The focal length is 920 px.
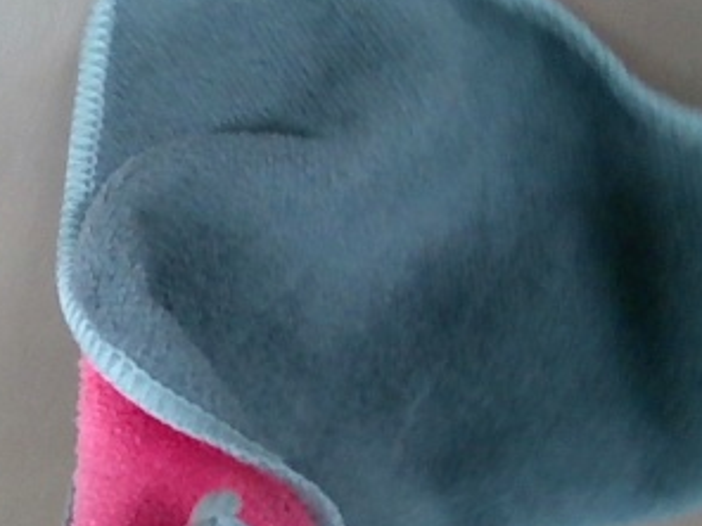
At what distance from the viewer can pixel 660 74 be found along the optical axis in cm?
22.3

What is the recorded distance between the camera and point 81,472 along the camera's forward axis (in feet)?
0.548

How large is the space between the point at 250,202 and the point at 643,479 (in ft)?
0.420

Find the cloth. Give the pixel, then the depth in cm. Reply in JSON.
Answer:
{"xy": [468, 373], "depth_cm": 23.1}

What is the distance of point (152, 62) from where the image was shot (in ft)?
0.665

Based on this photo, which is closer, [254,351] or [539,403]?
[254,351]

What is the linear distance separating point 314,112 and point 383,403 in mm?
71

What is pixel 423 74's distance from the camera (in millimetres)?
212

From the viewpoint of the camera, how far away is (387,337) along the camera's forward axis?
0.728 ft

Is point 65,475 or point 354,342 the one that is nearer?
point 354,342

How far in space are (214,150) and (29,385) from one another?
0.275 ft

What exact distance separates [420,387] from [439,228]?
0.129ft

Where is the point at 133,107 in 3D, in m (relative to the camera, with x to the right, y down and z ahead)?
(-0.048, -0.034, 0.201)

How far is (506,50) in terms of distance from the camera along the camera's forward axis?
0.217 meters

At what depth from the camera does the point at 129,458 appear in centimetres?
16.1

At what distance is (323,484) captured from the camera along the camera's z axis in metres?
0.216

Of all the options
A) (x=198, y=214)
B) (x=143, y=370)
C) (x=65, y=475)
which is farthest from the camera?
(x=65, y=475)

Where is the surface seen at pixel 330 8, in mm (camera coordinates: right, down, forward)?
(-5, -56, 208)
